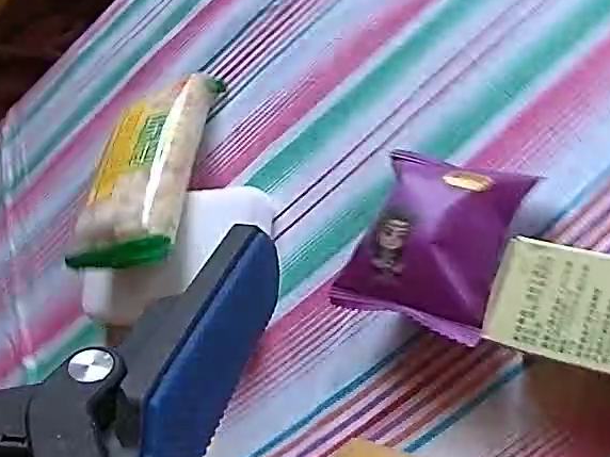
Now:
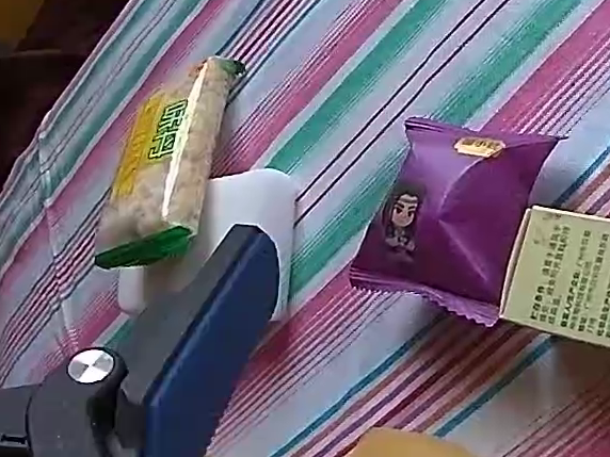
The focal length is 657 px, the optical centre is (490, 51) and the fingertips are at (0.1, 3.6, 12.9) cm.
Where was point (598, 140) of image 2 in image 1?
[575, 182]
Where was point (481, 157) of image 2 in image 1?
[468, 189]
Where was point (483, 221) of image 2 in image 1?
[468, 248]
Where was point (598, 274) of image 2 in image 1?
[579, 301]
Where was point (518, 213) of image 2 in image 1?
[500, 244]
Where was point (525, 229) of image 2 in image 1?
[509, 258]
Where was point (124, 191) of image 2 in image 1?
[102, 195]
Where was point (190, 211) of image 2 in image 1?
[169, 221]
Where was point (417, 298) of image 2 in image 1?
[396, 319]
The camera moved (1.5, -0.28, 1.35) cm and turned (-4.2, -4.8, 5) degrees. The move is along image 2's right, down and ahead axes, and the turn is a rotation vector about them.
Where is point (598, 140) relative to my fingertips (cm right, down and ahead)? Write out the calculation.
Same point in image 1: (575, 182)
Lens distortion: small
Without the rotation = (575, 182) rotated by (4.2, 4.8, -5) degrees = (639, 124)
Parallax in x = 639 − 598 = 41 px
Pixels from centre = 639 − 490 = 149 px
Depth = (focal length × move right − pixels from centre × move ahead) / parallax = (657 × 1.5 − 149 × 1.35) / 41 = (985.5 − 201.15) / 41 = 784.35 / 41 = 19.1 cm
Right of the camera = (x − centre x) × depth / focal length = (598 − 490) × 19.1 / 657 = 3.1 cm
Down from the camera = (y − centre y) × depth / focal length = (140 − 51) × 19.1 / 657 = 2.6 cm
From the fingertips = (right, down, depth) − fingertips = (3.1, 2.6, 19.1) − (0.1, 3.6, 12.9) = (3.0, -1.0, 6.2) cm
Between the fingers? no
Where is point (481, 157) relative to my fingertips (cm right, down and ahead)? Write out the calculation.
Same point in image 1: (468, 189)
Lens distortion: small
Without the rotation = (468, 189) rotated by (4.2, 4.8, -5) degrees = (533, 139)
Parallax in x = 533 − 481 = 52 px
Pixels from centre = 533 − 490 = 43 px
Depth = (focal length × move right − pixels from centre × move ahead) / parallax = (657 × 1.5 − 43 × 1.35) / 52 = (985.5 − 58.05) / 52 = 927.45 / 52 = 17.8 cm
Right of the camera = (x − centre x) × depth / focal length = (481 − 490) × 17.8 / 657 = -0.2 cm
Down from the camera = (y − centre y) × depth / focal length = (157 − 51) × 17.8 / 657 = 2.9 cm
From the fingertips = (right, down, depth) − fingertips = (-0.2, 2.9, 17.8) − (0.1, 3.6, 12.9) = (-0.3, -0.7, 4.9) cm
Between the fingers? no
